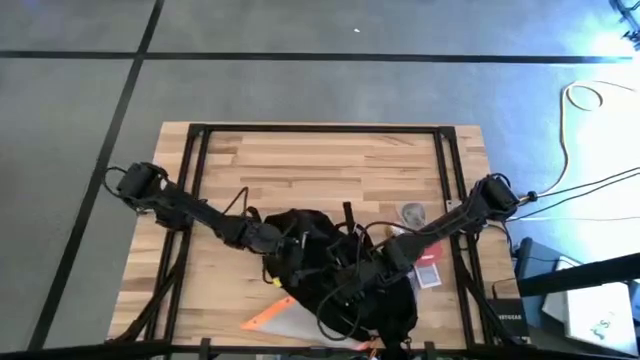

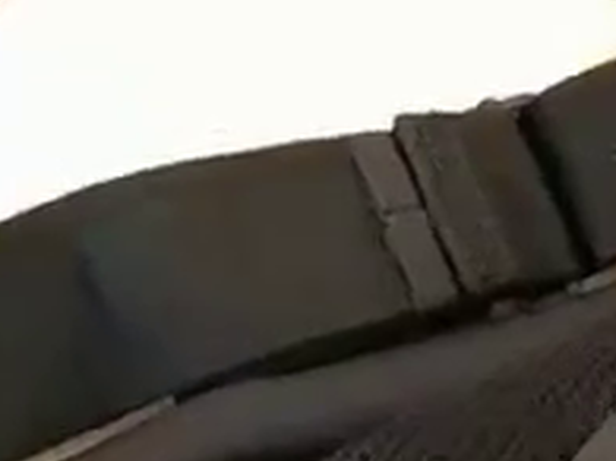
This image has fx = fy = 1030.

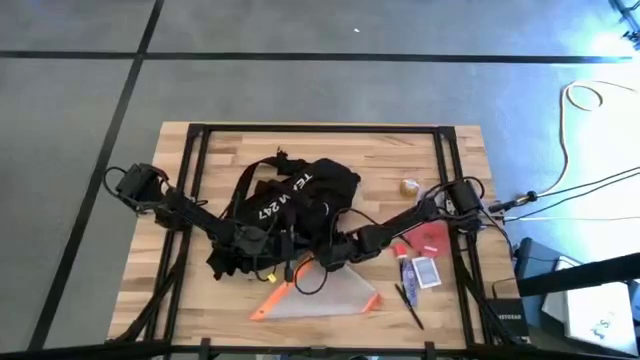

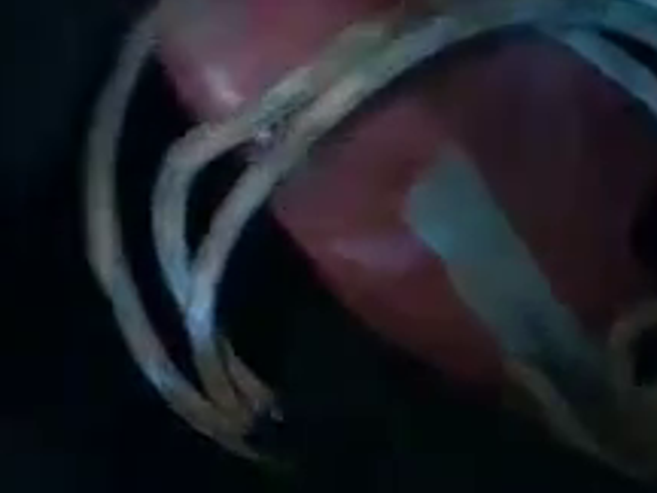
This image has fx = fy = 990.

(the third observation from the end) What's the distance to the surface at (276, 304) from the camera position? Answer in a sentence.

The camera is 0.214 m from the surface at (276, 304).

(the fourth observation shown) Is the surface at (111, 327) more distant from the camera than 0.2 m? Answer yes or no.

no

